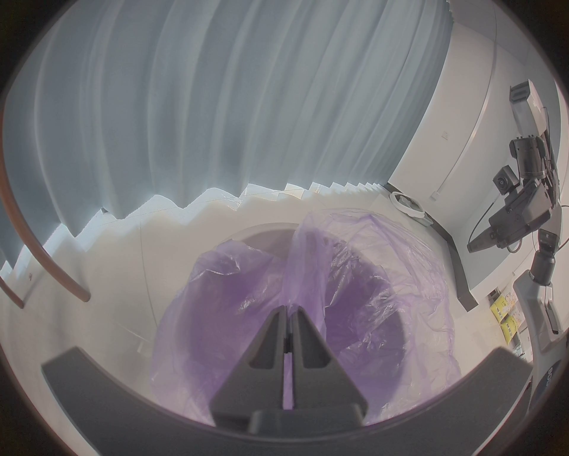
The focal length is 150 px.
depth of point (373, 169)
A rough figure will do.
Roughly 117 cm.
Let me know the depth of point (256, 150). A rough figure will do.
It's roughly 54 cm from the lens.
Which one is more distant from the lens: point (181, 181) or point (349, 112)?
It's point (349, 112).
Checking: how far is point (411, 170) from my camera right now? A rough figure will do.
Approximately 139 cm.
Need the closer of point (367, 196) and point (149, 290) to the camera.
Going with point (149, 290).
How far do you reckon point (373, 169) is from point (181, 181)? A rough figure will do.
Looks like 139 cm.
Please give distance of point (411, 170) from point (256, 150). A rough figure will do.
Best guess: 182 cm.
